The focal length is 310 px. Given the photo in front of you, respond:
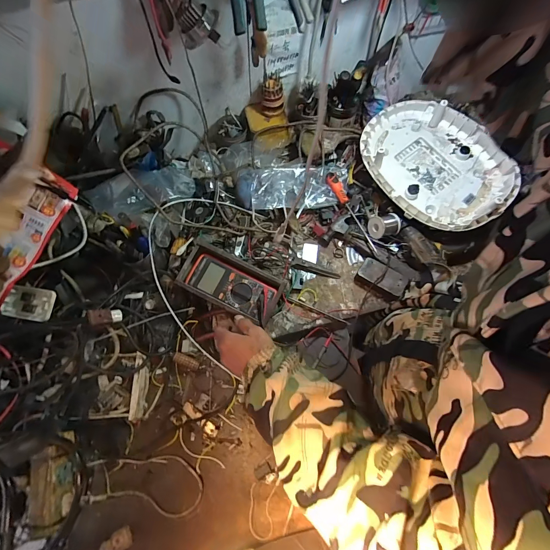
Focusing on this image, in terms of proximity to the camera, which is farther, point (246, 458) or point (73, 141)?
point (73, 141)

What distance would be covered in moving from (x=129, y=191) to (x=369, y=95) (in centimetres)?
59.7

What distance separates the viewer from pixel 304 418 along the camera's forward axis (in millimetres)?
370

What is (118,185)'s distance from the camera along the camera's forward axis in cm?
65.9

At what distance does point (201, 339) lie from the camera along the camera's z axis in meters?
0.629

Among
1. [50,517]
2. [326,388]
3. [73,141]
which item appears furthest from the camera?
[73,141]

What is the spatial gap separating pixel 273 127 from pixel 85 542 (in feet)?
2.906

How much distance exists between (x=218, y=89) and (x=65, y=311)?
1.924 feet

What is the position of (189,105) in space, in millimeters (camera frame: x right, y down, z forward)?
(-200, -399, 726)

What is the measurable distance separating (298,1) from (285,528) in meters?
0.867

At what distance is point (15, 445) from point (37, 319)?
0.790ft

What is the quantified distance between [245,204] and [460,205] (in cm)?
48.3

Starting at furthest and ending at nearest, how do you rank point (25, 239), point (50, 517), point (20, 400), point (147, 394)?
point (147, 394)
point (25, 239)
point (20, 400)
point (50, 517)

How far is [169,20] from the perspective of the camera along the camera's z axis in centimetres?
55.0

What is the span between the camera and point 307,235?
0.731 meters

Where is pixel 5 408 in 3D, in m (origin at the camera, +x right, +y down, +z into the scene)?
(-0.411, 0.204, 0.470)

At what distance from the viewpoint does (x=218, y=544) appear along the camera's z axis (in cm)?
52.0

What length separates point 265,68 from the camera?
0.699 meters

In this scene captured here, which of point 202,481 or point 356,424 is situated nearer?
point 356,424

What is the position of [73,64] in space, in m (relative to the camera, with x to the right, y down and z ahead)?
(-0.394, -0.411, 0.602)

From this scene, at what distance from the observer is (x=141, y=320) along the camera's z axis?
0.627 metres

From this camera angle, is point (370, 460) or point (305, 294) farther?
point (305, 294)

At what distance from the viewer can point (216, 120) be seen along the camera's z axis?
2.604 ft
